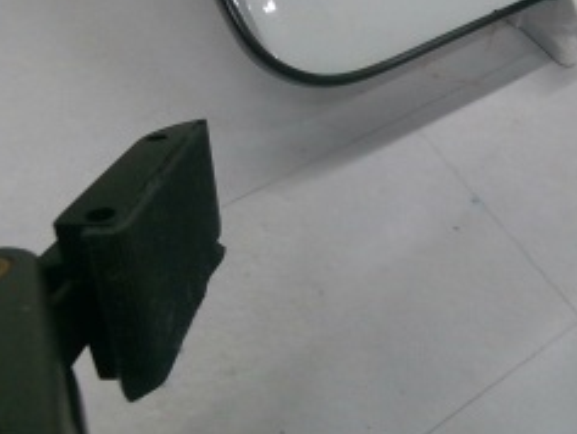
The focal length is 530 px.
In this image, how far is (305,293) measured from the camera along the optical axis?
162 millimetres

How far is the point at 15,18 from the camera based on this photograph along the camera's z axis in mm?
236

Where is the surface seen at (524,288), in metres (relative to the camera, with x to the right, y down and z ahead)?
(0.072, 0.022, 0.153)

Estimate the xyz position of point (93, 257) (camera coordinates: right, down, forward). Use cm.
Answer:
(-2.6, 0.5, 7.8)

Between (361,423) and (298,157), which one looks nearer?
(361,423)

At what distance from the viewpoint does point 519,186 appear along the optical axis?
0.561 ft

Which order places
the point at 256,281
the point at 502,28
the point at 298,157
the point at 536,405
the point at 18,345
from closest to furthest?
the point at 18,345 < the point at 536,405 < the point at 256,281 < the point at 298,157 < the point at 502,28

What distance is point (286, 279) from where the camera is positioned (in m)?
0.165

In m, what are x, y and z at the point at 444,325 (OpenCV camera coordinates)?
(0.046, 0.032, 0.151)

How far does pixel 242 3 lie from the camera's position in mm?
152

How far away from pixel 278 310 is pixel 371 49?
84 mm

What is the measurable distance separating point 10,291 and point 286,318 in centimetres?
9.4

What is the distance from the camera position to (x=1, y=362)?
63 mm

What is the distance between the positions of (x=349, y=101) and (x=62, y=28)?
0.406 ft

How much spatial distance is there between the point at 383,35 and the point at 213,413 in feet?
0.396

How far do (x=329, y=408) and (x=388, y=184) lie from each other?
7.5cm

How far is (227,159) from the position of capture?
0.190 metres

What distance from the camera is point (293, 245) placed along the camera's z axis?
17.0 cm

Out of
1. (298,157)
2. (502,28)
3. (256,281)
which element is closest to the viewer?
(256,281)

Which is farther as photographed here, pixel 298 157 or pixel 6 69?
pixel 6 69

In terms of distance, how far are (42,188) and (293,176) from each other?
0.083 metres

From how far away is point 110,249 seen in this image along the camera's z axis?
7.7cm

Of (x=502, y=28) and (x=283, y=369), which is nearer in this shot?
(x=283, y=369)
